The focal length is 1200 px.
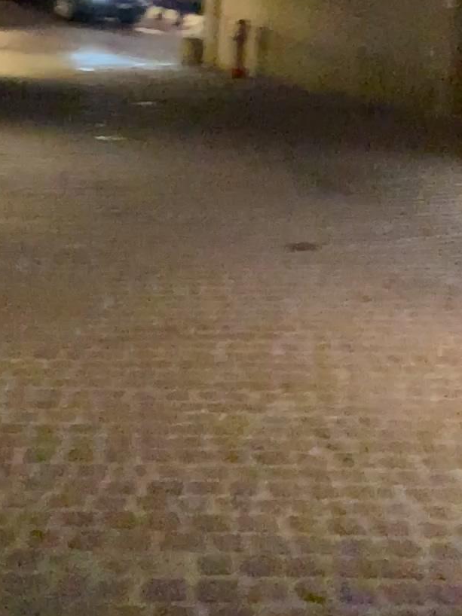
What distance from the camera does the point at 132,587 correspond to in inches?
110

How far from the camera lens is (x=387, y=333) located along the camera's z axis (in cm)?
483

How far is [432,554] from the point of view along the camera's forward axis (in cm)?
308

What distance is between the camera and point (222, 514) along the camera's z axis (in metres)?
3.20

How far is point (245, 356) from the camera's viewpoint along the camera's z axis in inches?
175

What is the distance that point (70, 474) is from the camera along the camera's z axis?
3.36 meters

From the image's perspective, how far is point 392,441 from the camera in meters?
3.78
